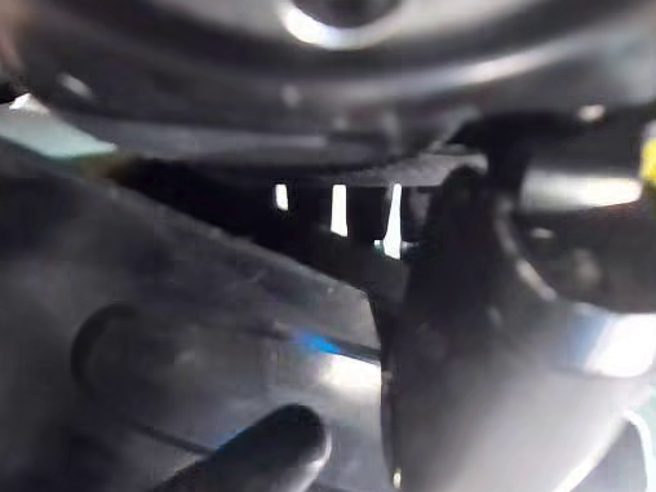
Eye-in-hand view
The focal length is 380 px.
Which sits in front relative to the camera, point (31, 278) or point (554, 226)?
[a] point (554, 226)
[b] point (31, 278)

a

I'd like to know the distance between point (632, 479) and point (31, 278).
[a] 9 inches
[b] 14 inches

a

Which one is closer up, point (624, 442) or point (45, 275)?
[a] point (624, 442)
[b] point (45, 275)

b

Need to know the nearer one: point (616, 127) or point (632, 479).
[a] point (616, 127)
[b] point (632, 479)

a

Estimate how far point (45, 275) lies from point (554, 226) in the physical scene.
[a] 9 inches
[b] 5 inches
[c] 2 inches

b

